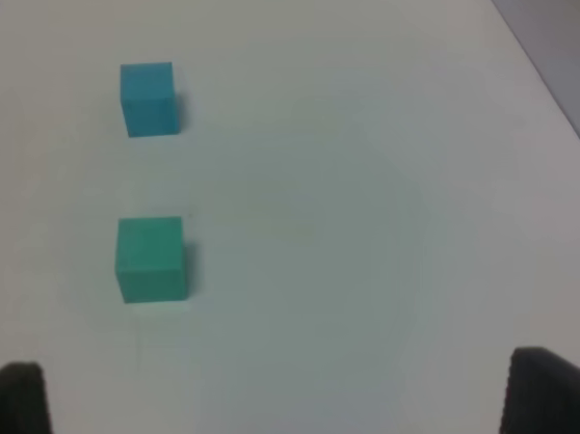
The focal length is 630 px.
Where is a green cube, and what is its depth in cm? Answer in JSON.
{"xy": [151, 258], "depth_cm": 38.4}
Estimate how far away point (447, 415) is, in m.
0.370
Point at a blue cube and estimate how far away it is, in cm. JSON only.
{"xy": [147, 98], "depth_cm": 47.3}
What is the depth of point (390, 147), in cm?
50.9
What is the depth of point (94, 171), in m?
0.484
